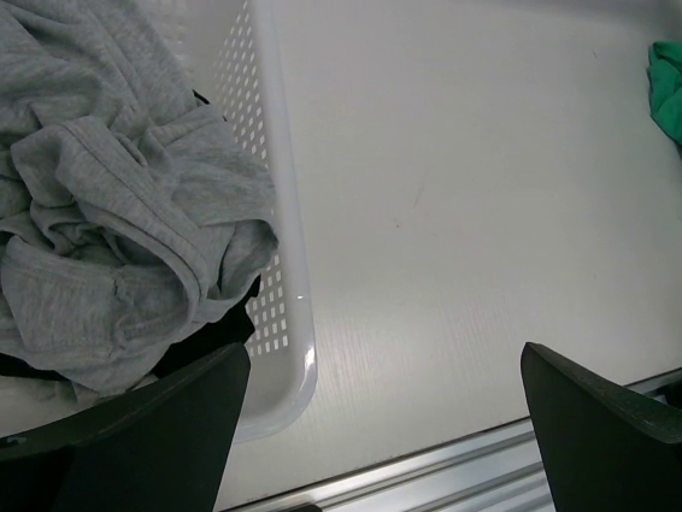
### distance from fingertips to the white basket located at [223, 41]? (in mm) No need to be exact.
328

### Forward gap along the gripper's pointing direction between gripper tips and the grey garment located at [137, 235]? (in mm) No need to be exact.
71

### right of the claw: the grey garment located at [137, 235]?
no

